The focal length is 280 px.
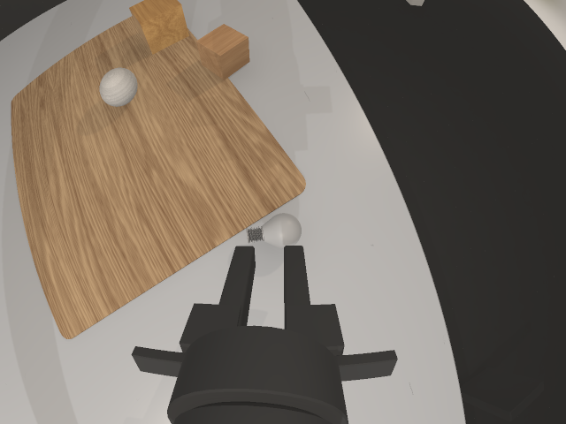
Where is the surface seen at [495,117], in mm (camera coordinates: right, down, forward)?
(1353, -605, 1381)

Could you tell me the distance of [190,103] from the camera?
0.817 feet

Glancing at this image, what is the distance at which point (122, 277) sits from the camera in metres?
0.204

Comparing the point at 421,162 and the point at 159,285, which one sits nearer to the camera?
the point at 159,285

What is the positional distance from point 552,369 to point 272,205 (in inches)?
80.94

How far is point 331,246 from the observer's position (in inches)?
8.79

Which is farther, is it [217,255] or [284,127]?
[284,127]

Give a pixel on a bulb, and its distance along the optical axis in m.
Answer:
(278, 230), 0.198 m

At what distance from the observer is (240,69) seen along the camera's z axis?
26.6cm

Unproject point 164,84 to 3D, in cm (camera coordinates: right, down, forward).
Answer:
(-12.3, -13.2, 25.5)

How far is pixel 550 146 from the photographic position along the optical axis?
4.542 ft

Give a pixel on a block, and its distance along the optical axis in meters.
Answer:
(224, 50), 0.226 meters

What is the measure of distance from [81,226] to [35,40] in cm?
38.6

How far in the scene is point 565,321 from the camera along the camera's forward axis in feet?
3.454

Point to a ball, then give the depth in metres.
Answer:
(118, 87), 0.215 metres

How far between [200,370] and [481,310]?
1.449 m

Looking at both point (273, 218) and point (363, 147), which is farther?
point (363, 147)

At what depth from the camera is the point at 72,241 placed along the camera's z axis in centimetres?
20.7

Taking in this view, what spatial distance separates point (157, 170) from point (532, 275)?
179.1 cm

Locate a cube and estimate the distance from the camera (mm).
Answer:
(159, 23), 235 mm

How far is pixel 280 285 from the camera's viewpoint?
0.698ft
